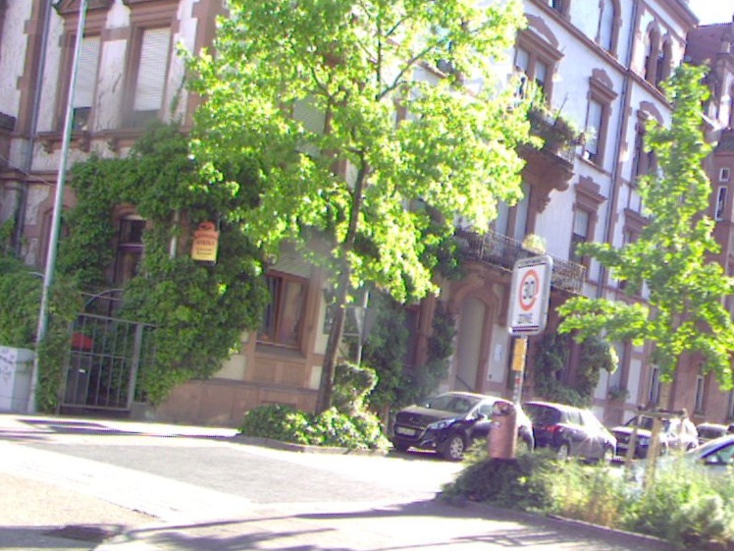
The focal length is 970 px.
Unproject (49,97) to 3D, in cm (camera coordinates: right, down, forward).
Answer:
(-673, -362, 2359)

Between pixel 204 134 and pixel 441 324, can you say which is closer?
pixel 204 134

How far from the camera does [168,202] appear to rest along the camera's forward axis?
1942cm

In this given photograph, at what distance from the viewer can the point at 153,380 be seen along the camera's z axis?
1931cm

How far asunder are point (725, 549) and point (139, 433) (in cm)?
1050

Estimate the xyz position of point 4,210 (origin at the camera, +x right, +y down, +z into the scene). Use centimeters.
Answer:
(-780, -125, 2369)

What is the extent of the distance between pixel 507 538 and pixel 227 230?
11.6 meters

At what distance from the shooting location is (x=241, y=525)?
9.30 metres

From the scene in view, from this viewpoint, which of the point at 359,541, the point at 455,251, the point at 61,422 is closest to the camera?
the point at 359,541

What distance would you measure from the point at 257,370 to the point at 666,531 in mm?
12437

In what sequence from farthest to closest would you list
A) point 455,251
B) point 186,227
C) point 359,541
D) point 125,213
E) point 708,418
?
point 708,418 > point 455,251 > point 125,213 > point 186,227 > point 359,541

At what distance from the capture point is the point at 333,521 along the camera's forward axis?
998cm

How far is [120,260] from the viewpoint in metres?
21.6

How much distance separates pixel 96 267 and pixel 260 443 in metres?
5.67

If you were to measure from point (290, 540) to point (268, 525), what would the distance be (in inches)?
30.1

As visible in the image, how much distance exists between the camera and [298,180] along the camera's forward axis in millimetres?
18641

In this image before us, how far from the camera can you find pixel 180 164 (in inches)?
764

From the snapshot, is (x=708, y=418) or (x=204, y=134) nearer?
(x=204, y=134)

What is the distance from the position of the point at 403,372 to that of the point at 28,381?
978 cm

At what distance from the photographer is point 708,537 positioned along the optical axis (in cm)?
1007

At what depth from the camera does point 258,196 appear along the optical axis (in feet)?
67.2

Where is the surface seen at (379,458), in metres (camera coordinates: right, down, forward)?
(0.25, 3.47, 19.19)

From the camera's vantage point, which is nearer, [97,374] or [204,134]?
[204,134]
